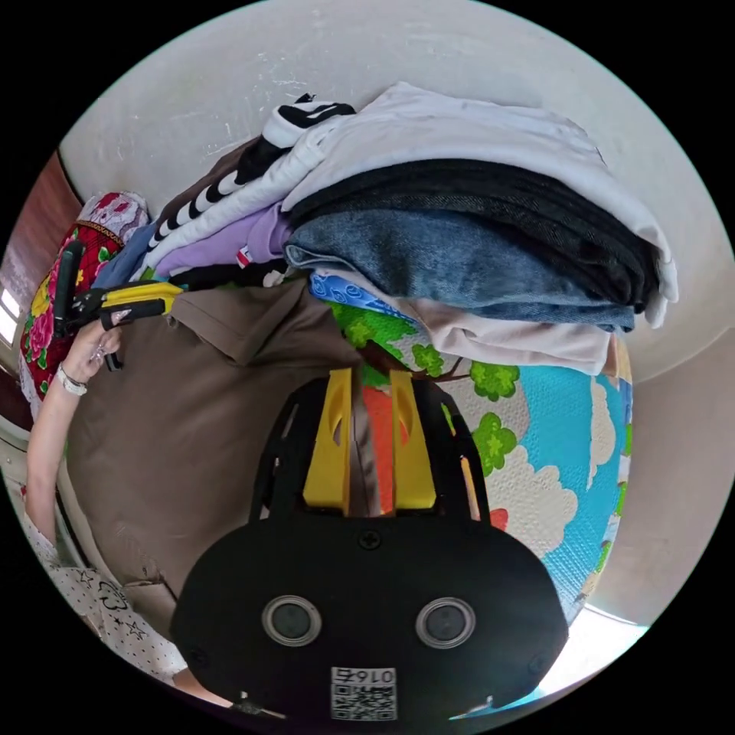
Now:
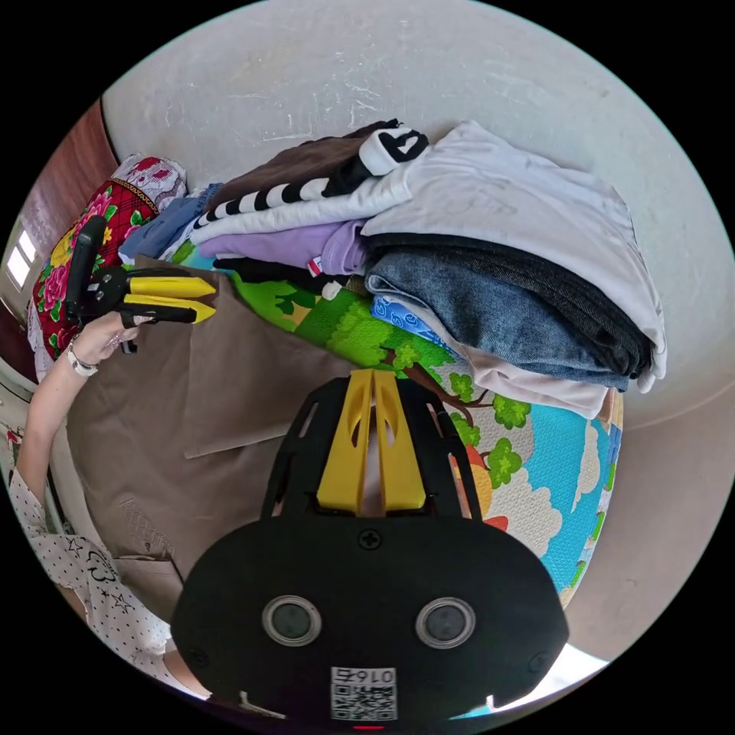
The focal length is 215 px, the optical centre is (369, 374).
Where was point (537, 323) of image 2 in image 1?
[496, 254]
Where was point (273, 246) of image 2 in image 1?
[209, 249]
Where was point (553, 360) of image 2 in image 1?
[528, 297]
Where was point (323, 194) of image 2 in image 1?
[238, 183]
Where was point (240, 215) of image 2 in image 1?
[179, 228]
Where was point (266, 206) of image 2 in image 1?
[198, 212]
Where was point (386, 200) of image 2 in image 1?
[296, 168]
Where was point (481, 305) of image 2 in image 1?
[408, 241]
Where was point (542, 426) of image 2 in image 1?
[536, 391]
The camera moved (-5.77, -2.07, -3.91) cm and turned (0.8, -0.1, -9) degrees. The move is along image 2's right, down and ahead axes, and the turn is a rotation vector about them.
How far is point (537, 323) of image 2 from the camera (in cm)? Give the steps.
Same point in image 1: (496, 254)
Lens distortion: too large to triangulate
Depth ≈ 16.8 cm
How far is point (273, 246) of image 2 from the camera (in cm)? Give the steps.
Same point in image 1: (209, 249)
Lens distortion: too large to triangulate
Depth ≈ 27.3 cm
